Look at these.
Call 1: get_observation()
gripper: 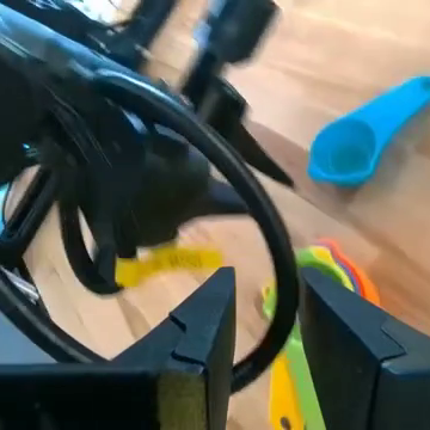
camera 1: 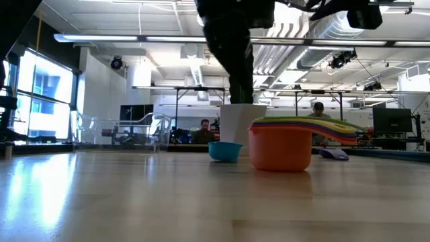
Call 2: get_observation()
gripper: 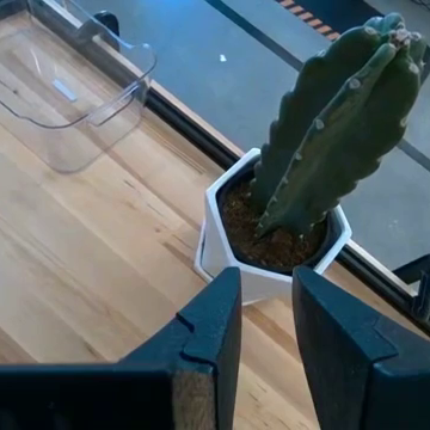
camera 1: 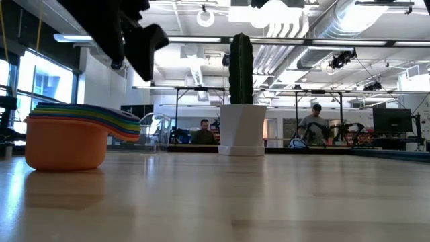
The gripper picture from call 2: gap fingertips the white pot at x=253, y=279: 250 mm.
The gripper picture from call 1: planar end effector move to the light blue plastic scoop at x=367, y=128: Right by 108 mm; up by 8 mm.
